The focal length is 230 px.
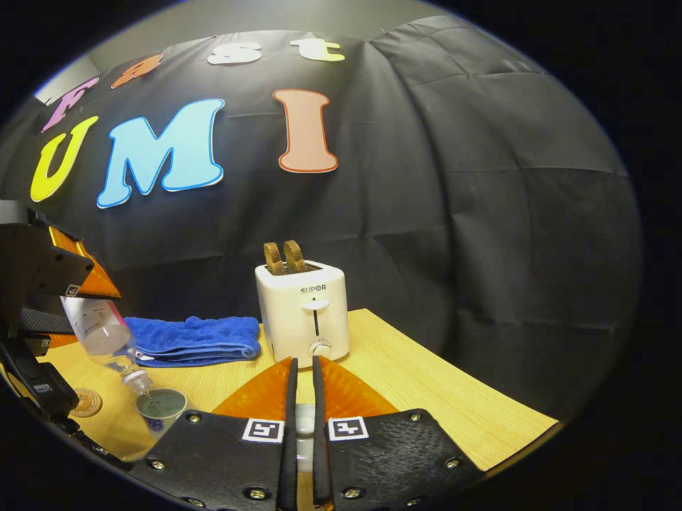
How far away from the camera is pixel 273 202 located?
49.8 cm

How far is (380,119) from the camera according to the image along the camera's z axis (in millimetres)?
577

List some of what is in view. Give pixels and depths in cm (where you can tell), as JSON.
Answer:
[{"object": "white toaster", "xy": [305, 313], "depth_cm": 29.2}, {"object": "wooden table", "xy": [415, 376], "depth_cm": 26.1}, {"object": "folded blue towel", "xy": [195, 338], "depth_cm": 32.8}, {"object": "cup", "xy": [160, 407]}]

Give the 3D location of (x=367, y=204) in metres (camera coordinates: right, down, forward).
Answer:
(0.074, -0.154, 0.590)

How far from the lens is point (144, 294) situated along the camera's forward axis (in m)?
0.38

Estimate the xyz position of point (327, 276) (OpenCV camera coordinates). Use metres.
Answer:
(-0.018, 0.032, 0.308)

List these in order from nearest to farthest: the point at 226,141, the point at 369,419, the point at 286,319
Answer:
the point at 369,419, the point at 286,319, the point at 226,141

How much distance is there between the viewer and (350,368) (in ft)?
0.98

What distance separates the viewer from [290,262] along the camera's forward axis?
38.0cm

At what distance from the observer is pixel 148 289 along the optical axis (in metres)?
0.38

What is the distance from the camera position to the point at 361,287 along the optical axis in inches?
23.46

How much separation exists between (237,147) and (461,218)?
0.56 m

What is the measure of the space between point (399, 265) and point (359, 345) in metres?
0.28

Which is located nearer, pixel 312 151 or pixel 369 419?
pixel 369 419

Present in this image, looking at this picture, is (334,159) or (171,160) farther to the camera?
(334,159)

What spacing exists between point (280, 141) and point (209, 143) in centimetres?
17.9

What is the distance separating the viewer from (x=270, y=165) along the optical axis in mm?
486

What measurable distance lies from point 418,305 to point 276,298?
1.344ft
